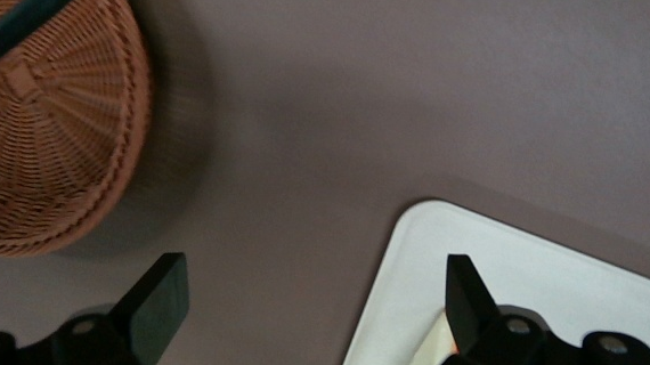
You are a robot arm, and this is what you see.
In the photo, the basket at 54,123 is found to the left of the gripper.
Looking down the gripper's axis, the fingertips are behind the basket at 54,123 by 23.3 cm.
